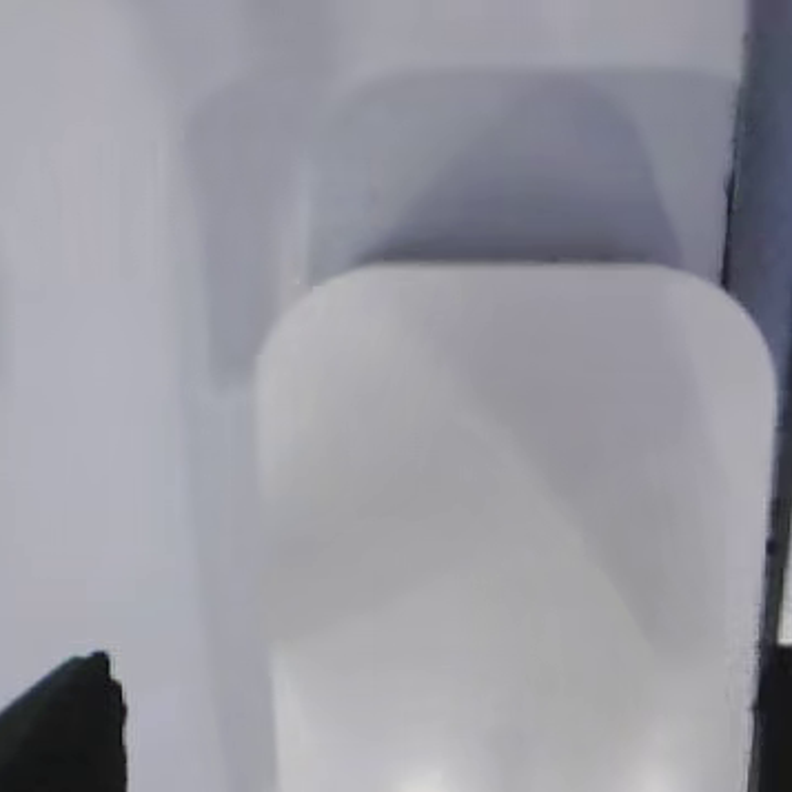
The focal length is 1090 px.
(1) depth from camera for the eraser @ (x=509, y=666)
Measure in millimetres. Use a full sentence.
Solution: The depth of the eraser @ (x=509, y=666) is 160 millimetres.
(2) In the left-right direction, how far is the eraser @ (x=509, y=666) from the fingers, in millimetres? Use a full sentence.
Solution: In the left-right direction, the eraser @ (x=509, y=666) is displaced from the claw by 11 millimetres to the right.
